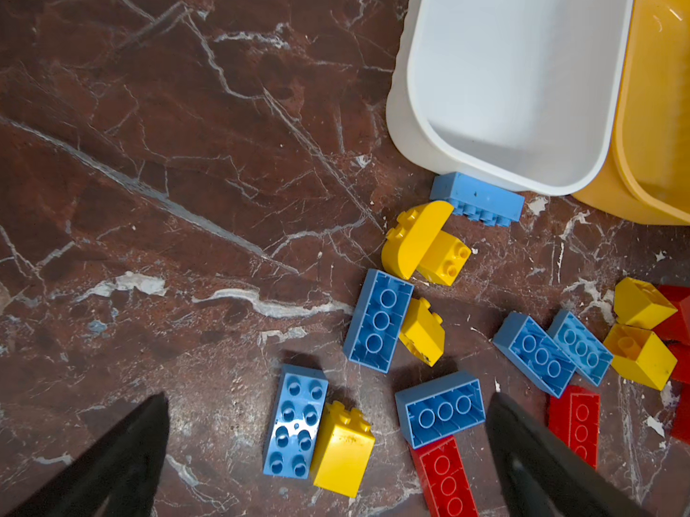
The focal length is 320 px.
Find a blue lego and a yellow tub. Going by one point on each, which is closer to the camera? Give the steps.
Blue lego: pixel (377, 323), depth ≈ 24.1 cm
Yellow tub: pixel (683, 171), depth ≈ 31.3 cm
Compare the depths: 24.1 < 31.3
Closer: blue lego
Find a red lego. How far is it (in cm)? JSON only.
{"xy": [437, 459], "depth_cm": 24.3}
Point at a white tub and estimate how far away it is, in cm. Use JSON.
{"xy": [506, 81], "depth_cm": 28.9}
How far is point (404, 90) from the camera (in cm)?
21.1
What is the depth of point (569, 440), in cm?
27.0
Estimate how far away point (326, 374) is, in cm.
24.8
